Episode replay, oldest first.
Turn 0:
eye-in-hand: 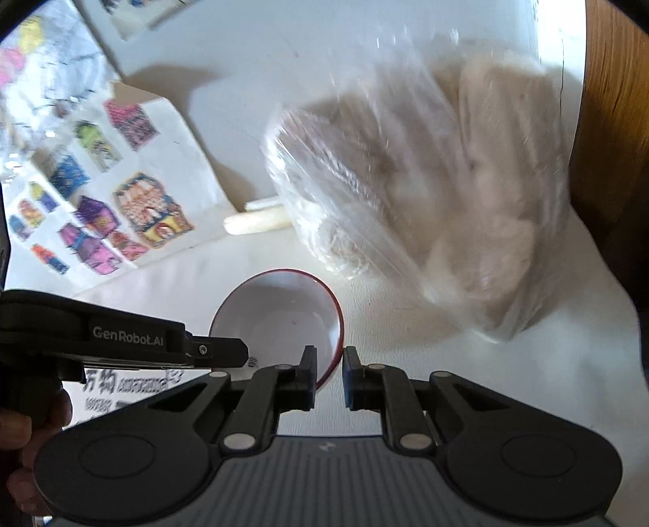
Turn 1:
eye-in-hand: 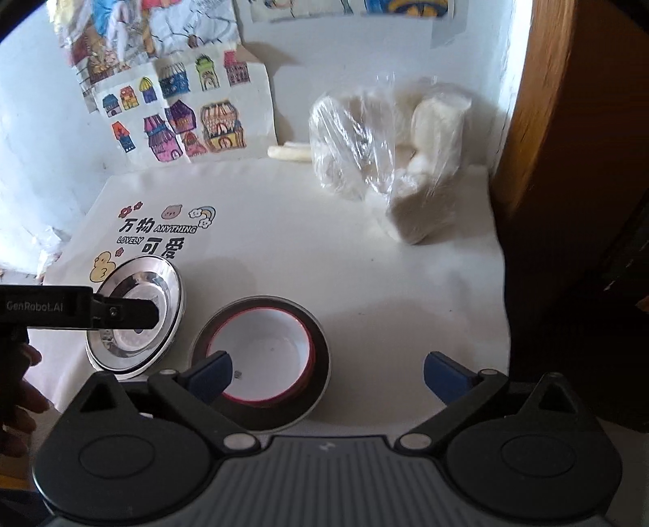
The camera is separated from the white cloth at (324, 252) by 36 centimeters.
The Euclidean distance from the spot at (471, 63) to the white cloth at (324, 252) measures 33 centimeters.
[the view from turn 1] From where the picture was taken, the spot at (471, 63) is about 29 centimeters away.
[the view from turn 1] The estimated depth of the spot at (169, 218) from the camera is 43 centimeters.
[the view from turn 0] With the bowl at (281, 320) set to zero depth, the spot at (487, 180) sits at -6 centimeters.
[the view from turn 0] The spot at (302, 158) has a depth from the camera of 15 centimeters.
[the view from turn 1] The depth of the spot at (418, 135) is 29 centimeters.
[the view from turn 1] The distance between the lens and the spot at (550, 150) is 24 centimeters.
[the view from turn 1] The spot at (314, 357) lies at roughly 23 centimeters from the camera.
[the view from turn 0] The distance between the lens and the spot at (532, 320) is 17 centimeters.
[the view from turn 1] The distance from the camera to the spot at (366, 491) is 4 centimeters.
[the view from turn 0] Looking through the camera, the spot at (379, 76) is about 12 centimeters away.
